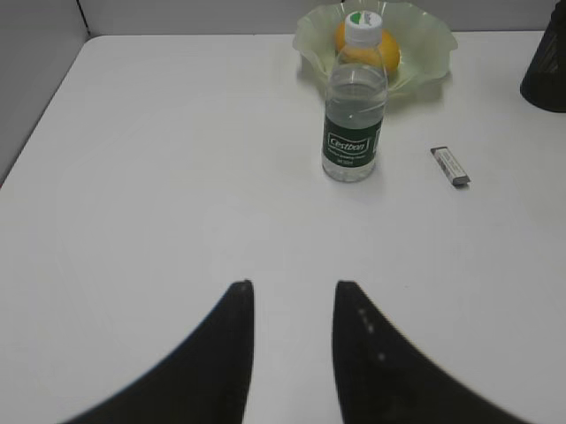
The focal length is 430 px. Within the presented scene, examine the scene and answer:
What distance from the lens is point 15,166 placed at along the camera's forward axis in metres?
0.495

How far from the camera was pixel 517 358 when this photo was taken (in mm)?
348

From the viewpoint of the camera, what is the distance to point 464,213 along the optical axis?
44.7 cm

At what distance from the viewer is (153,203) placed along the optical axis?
457 millimetres

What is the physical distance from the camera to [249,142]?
520 mm

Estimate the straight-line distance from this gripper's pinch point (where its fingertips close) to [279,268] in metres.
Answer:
0.286

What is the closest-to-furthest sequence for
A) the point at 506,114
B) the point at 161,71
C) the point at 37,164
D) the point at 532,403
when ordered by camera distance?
1. the point at 532,403
2. the point at 37,164
3. the point at 506,114
4. the point at 161,71

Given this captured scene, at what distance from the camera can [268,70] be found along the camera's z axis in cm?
62.3

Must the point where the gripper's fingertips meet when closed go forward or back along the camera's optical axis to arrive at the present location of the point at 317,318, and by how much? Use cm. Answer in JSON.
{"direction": "forward", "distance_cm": 25.1}

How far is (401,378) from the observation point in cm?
7.3

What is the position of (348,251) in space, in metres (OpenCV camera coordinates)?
(0.063, 0.052, 0.416)

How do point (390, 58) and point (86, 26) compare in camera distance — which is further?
point (86, 26)

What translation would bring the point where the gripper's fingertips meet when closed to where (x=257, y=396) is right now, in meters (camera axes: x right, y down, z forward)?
(-0.022, 0.115, 0.210)

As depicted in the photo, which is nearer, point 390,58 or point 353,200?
point 353,200

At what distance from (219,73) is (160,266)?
320mm

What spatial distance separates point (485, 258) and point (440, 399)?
38.2 cm

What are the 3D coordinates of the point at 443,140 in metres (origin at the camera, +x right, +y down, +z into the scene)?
(0.191, -0.067, 0.521)

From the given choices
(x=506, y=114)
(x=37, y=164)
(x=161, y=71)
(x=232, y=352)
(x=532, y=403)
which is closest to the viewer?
(x=232, y=352)

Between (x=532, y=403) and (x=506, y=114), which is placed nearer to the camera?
(x=532, y=403)

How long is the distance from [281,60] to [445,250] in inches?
14.56

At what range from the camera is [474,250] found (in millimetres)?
416

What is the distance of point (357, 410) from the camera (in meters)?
0.088

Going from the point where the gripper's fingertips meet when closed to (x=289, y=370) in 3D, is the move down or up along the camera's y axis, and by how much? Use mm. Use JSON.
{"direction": "down", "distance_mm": 100}

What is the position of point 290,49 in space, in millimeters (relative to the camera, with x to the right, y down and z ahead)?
(11, -223, 658)

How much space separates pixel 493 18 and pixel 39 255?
0.695m

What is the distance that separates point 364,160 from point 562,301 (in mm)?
216

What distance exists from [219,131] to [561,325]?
40.0cm
